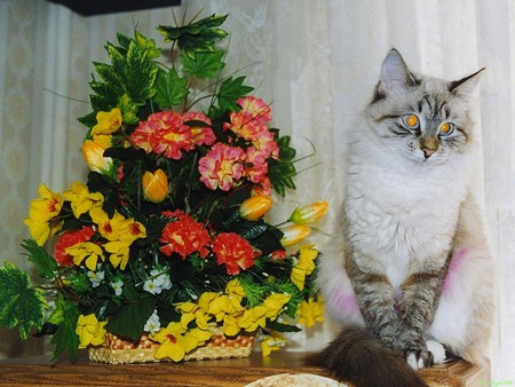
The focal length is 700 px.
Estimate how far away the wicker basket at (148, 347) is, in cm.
130.4
